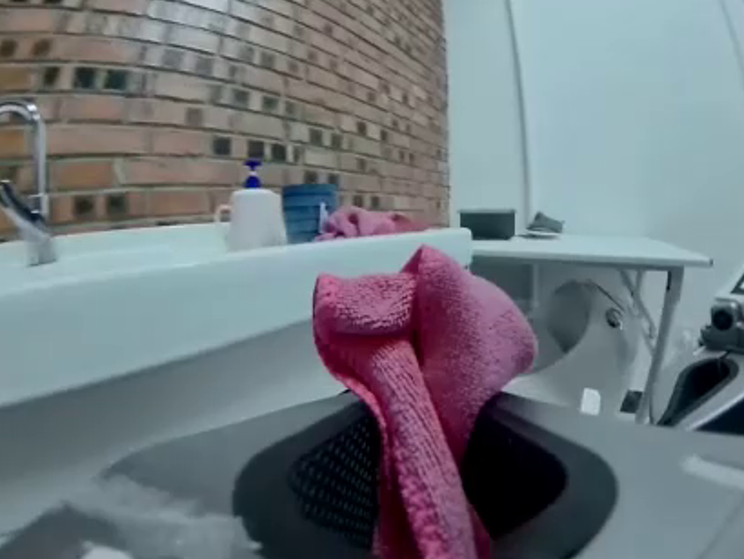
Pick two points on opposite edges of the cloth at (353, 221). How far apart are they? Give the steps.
Actual span: about 10.7 cm
Endpoints: (323, 224), (408, 217)
Span in the image = sqrt((408 - 323)^2 + (224 - 217)^2) = 85 px
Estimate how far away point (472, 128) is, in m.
1.222
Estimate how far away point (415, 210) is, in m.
1.081
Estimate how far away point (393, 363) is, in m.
0.084
